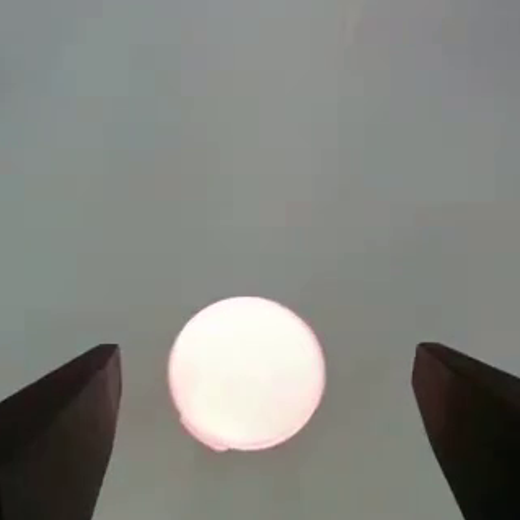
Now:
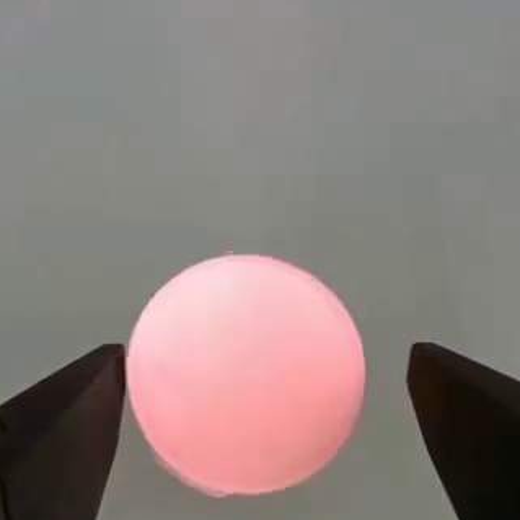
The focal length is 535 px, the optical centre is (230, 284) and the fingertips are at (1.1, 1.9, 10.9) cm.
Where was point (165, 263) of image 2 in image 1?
[200, 293]
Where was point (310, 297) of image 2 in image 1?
[292, 327]
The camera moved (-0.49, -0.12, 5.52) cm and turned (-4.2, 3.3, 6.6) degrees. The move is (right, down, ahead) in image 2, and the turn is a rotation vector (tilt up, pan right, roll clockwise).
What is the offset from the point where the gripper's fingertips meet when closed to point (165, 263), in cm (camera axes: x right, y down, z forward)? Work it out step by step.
In image 1: (200, 293)
Lens distortion: small
With the camera's turn undone = (200, 293) rotated by (4.2, -3.3, -6.6) degrees = (168, 259)
Disparity in y = 259 - 263 = -4 px, too small to triangulate
Depth: about 17.5 cm
Right of the camera = (x - centre x) * depth / focal length = (165 - 230) * 17.5 / 535 = -2.1 cm
Down from the camera = (y - centre y) * depth / focal length = (263 - 284) * 17.5 / 535 = -0.7 cm
Offset = (right, down, depth) - fingertips = (-2.1, -0.7, 17.5) - (1.1, 1.9, 10.9) = (-3.2, -2.6, 6.6) cm
Between the fingers? no
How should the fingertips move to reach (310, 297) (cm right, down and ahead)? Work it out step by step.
In image 1: (292, 327)
Lens distortion: small
With the camera's turn undone = (292, 327) rotated by (4.2, -3.3, -6.6) degrees = (263, 282)
Disparity in x = 263 - 310 = -47 px
Pixels from centre = 263 - 230 = 33 px
Depth = (focal length * move right - pixels from centre * move ahead) / disparity = (535 * (-0.49) - 33 * 5.52) / (-47) = (-262.15 - 182.16) / (-47) = -444.31 / (-47) = 9.5 cm
Right of the camera = (x - centre x) * depth / focal length = (310 - 230) * 9.5 / 535 = 1.4 cm
Down from the camera = (y - centre y) * depth / focal length = (297 - 284) * 9.5 / 535 = 0.2 cm
Offset = (right, down, depth) - fingertips = (1.4, 0.2, 9.5) - (1.1, 1.9, 10.9) = (0.3, -1.7, -1.4) cm
Between the fingers? no
